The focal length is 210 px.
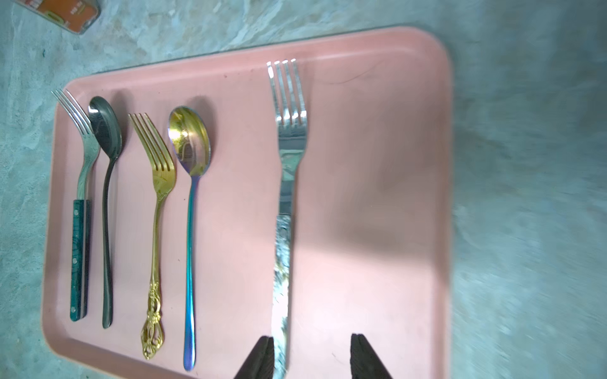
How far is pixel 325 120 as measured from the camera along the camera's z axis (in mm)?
151

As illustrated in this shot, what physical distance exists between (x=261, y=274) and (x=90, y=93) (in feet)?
0.79

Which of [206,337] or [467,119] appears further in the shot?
[206,337]

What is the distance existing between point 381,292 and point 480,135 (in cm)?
11.8

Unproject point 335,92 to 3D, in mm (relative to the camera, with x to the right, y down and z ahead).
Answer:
(19, -62, 148)

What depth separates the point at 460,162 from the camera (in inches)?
5.40

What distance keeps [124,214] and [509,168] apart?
311 mm

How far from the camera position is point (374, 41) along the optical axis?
0.14 m

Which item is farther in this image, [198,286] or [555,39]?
[198,286]

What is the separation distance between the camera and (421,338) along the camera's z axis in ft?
0.49

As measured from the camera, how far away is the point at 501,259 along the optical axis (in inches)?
5.43

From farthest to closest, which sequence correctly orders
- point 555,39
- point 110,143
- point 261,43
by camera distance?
point 110,143
point 261,43
point 555,39

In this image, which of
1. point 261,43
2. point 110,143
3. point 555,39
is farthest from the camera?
point 110,143

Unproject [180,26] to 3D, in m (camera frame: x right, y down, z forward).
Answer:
(-0.115, -0.136, 0.192)

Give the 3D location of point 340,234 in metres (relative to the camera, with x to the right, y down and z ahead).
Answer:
(0.024, 0.032, 0.156)

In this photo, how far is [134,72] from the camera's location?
0.20 m

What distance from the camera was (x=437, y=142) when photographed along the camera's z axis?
0.14 meters

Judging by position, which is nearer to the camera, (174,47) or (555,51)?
(555,51)

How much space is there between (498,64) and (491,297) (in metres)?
0.14

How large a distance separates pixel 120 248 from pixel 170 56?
0.583ft

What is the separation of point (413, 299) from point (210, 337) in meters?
0.18

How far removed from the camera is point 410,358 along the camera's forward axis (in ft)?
0.50

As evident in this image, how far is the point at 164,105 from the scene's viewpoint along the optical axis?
0.608 ft
